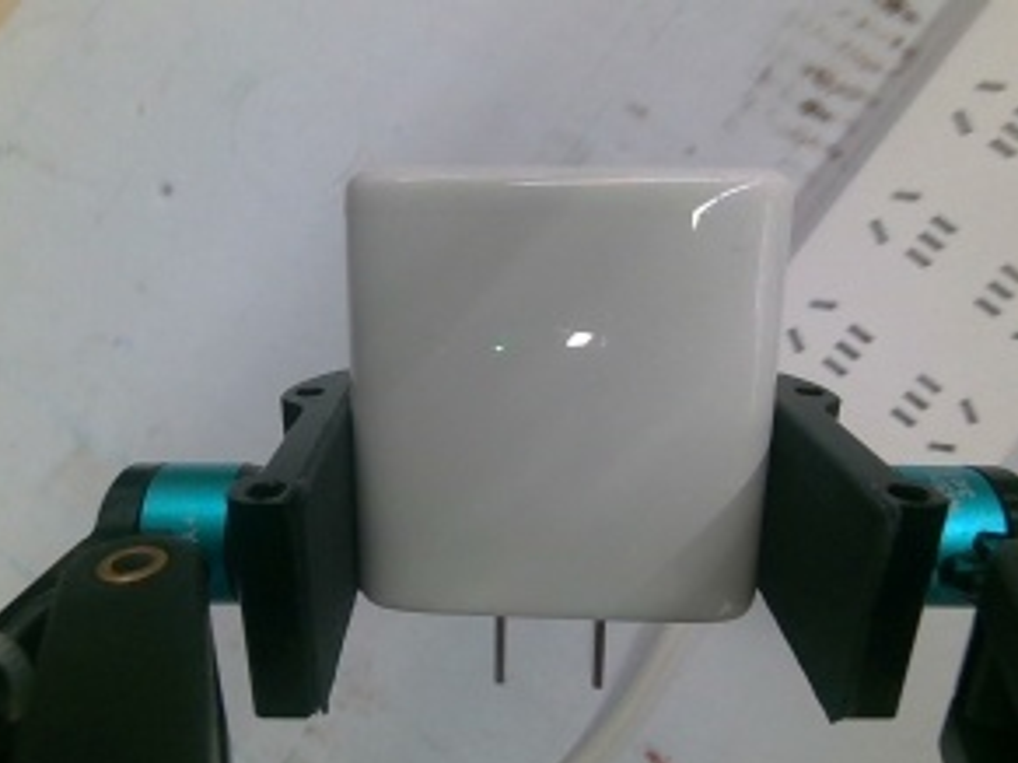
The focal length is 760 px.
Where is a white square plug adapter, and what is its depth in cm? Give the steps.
Position in the image: (568, 288)
Edges: (568, 173), (568, 617)
Apparent size = 617 − 173 = 444 px
Actual size ≈ 5.2 cm
Depth = focal length × actual size ÷ apparent size = 760 × 5.2 ÷ 444 = 8.9 cm
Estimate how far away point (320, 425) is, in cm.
8.8
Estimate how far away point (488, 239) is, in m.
0.082
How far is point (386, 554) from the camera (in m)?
0.092
